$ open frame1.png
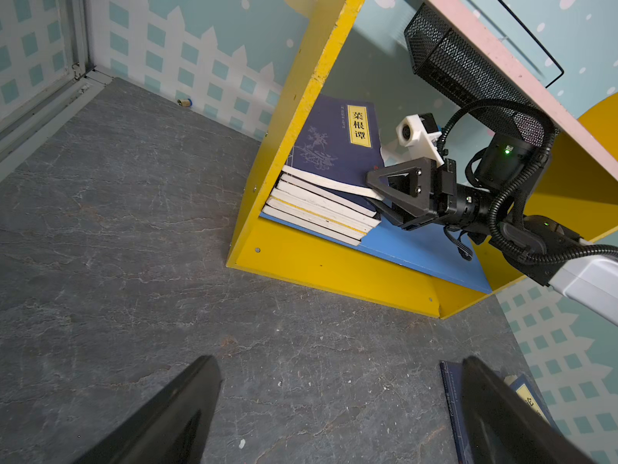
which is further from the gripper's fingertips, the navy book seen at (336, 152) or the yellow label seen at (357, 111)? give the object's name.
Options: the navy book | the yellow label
the yellow label
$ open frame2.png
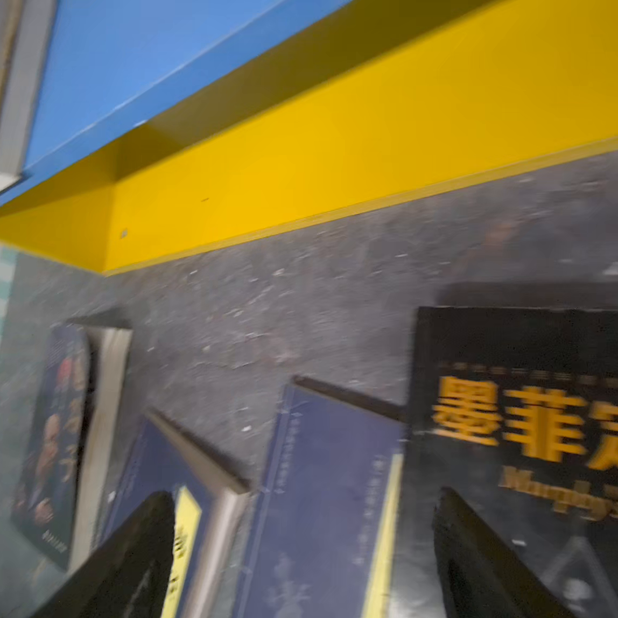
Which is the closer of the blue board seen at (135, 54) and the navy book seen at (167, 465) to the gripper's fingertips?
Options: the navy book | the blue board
the blue board
